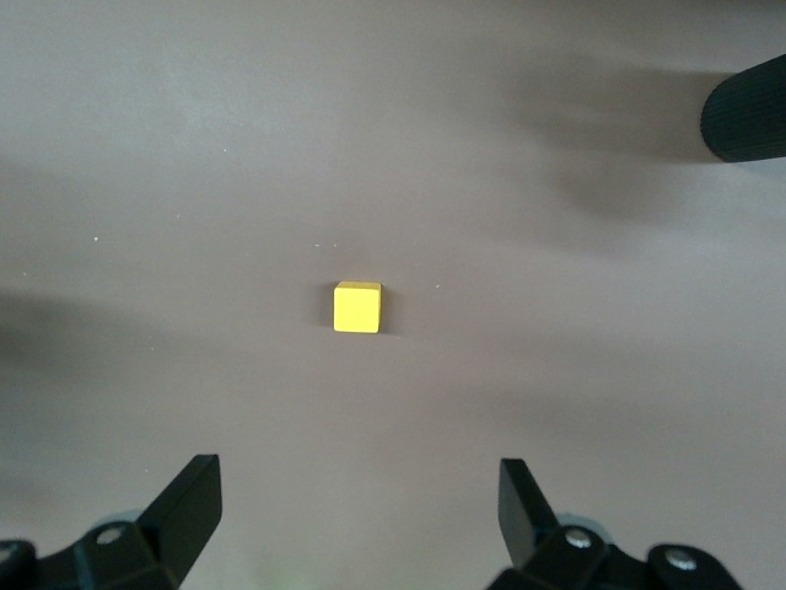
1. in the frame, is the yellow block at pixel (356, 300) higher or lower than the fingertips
The yellow block at pixel (356, 300) is higher in the frame.
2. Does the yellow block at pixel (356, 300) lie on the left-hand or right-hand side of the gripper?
Hmm, left.
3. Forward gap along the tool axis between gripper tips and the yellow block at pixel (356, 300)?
0.361 m.
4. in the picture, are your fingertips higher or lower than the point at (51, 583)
The fingertips are higher in the picture.
